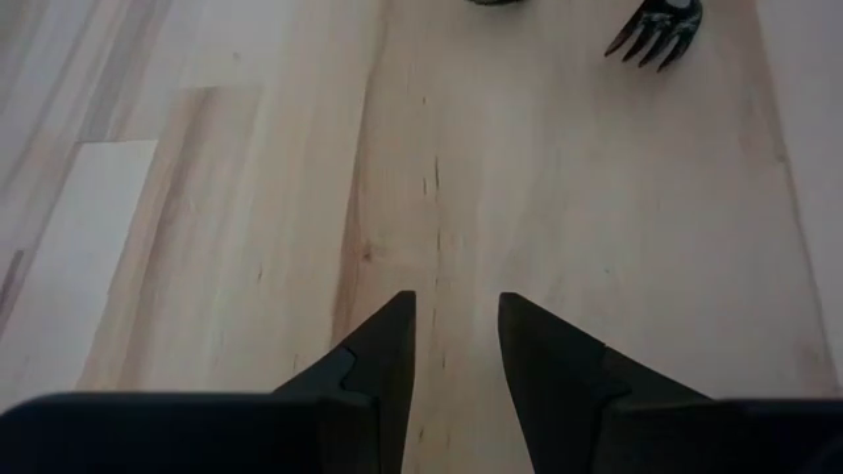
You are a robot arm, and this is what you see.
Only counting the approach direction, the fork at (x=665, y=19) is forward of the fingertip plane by 6.9 centimetres.
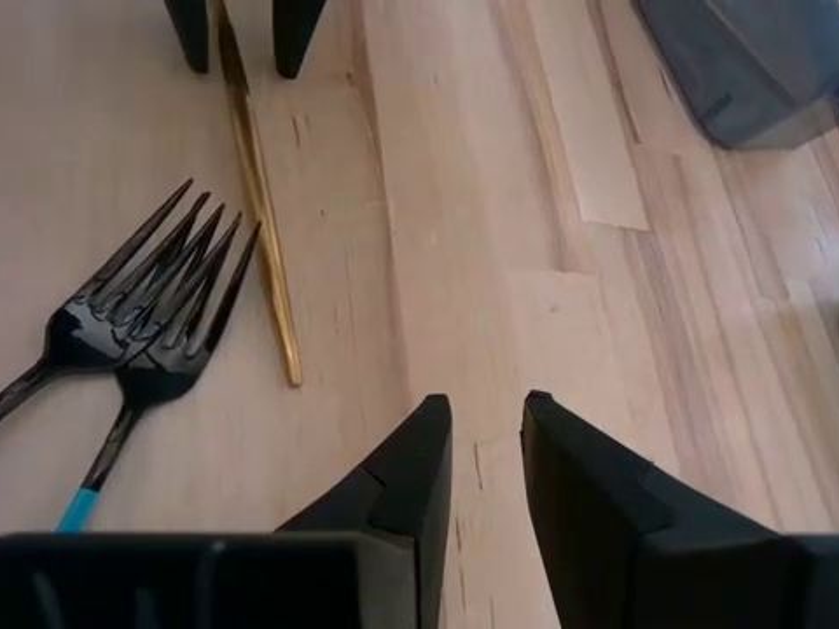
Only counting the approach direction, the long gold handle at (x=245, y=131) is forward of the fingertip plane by 10.1 centimetres.
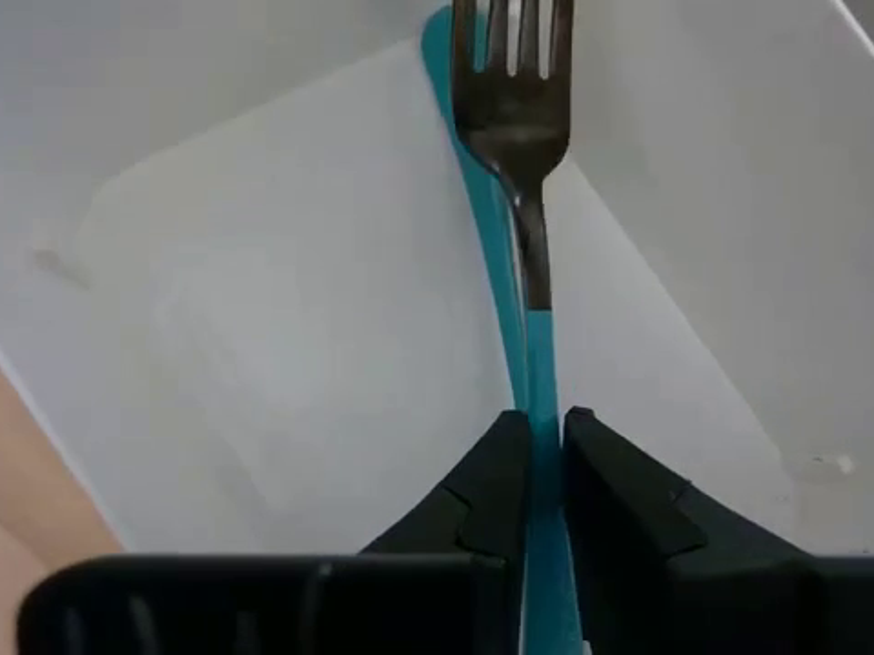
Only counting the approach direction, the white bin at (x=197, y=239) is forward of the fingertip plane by 4.3 centimetres.
